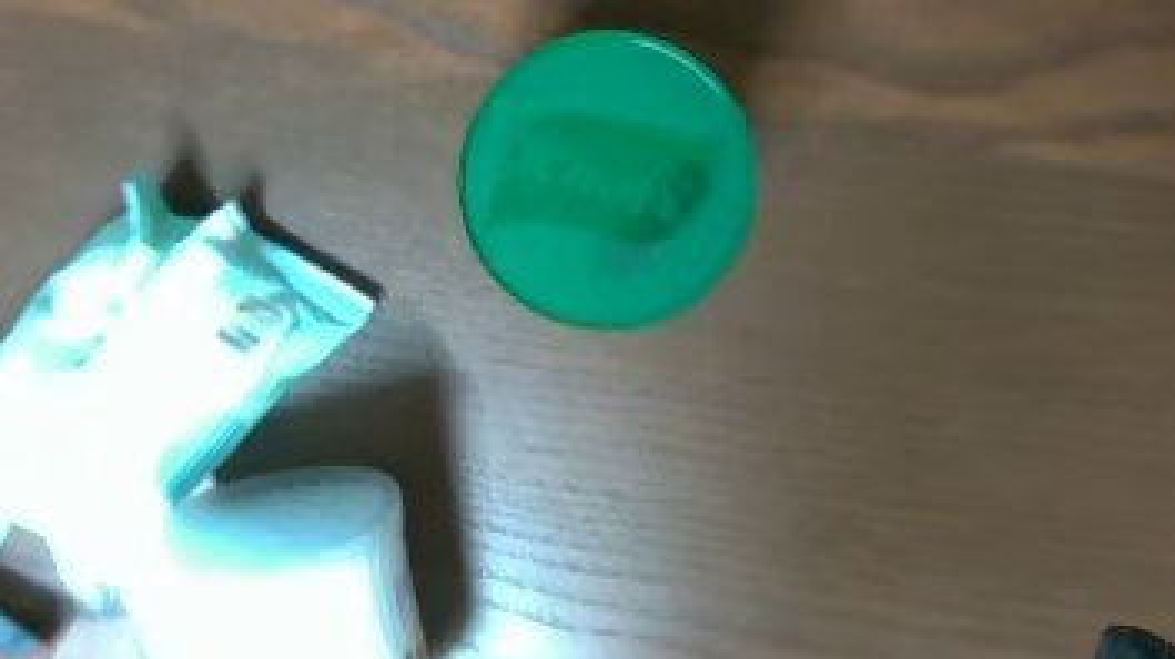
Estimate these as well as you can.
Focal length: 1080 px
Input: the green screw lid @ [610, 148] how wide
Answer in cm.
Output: 6.0cm
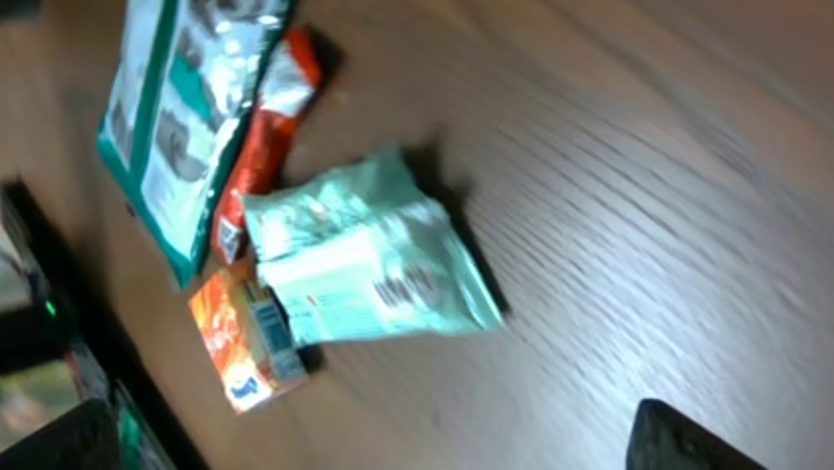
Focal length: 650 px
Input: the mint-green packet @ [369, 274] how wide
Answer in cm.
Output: 7.2cm
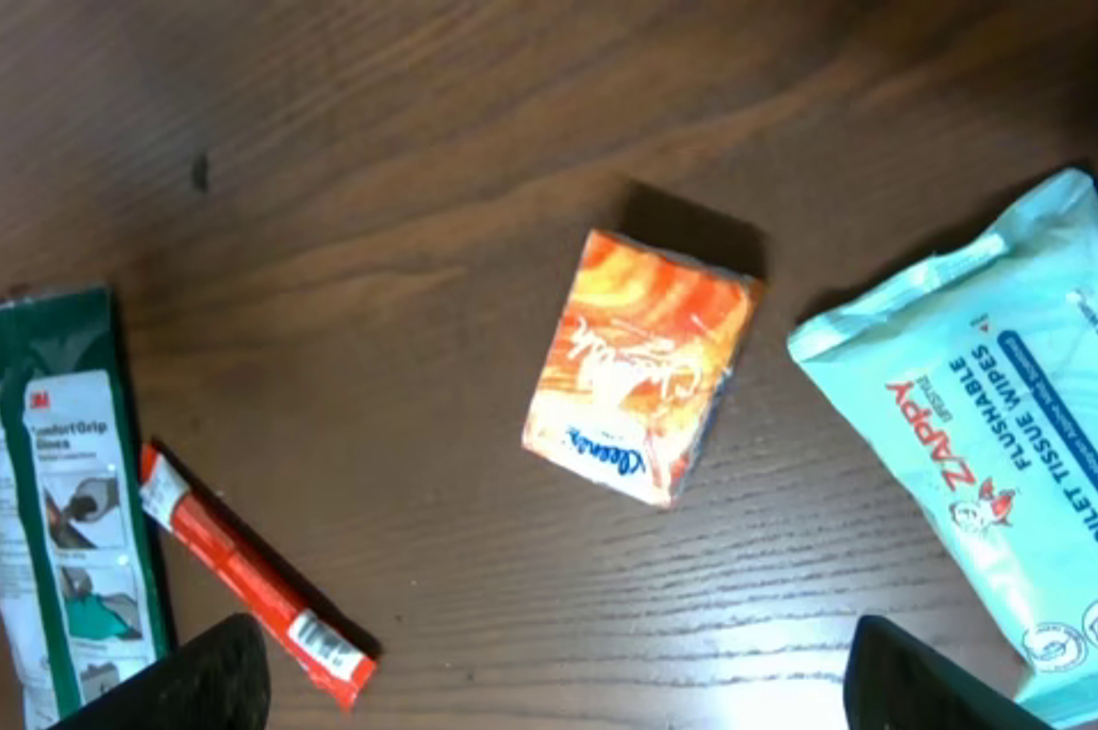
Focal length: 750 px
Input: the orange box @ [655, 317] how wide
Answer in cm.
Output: 5.2cm
